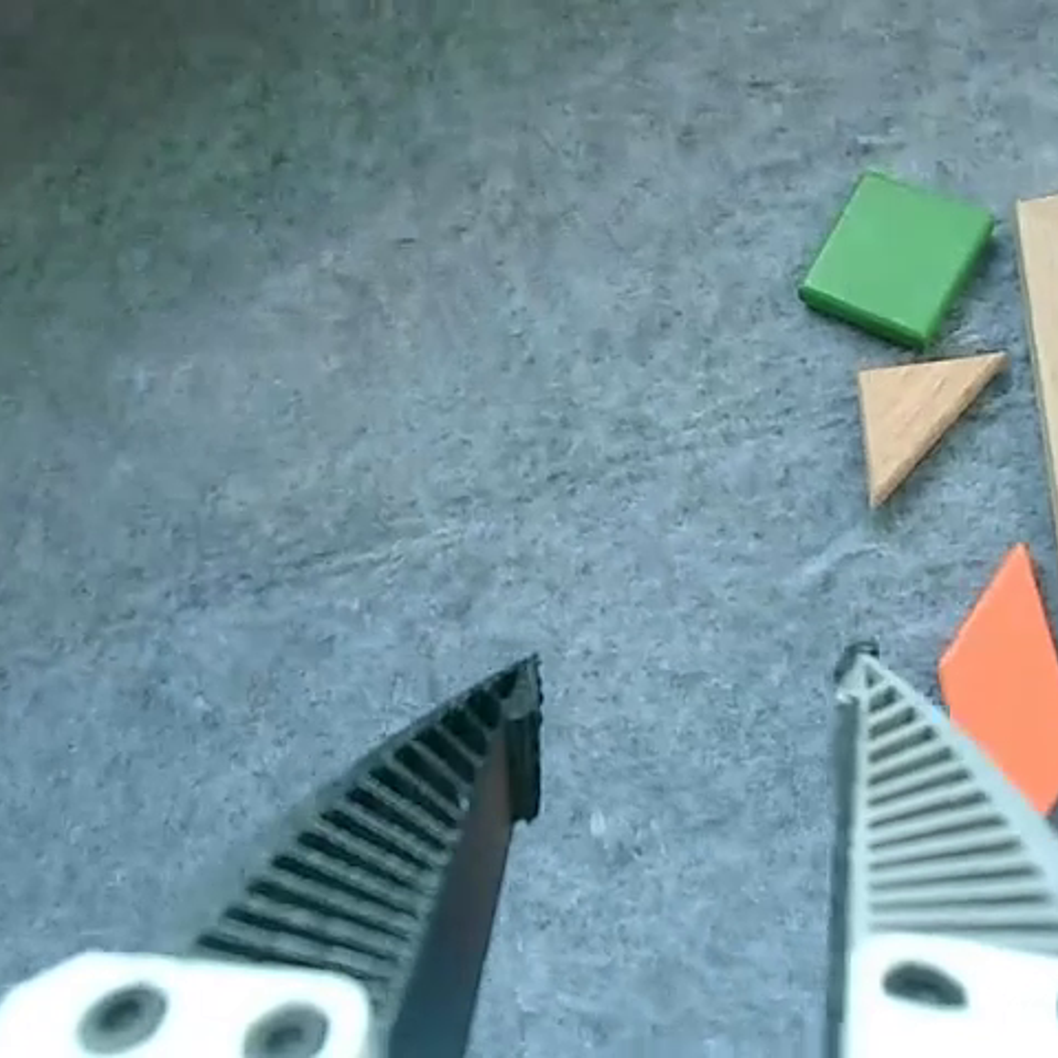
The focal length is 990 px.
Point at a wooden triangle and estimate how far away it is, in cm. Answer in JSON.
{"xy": [913, 402], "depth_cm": 23.7}
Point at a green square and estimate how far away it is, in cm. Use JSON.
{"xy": [902, 247], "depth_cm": 24.5}
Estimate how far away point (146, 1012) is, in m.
0.072
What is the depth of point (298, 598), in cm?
28.9
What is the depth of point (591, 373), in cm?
27.4
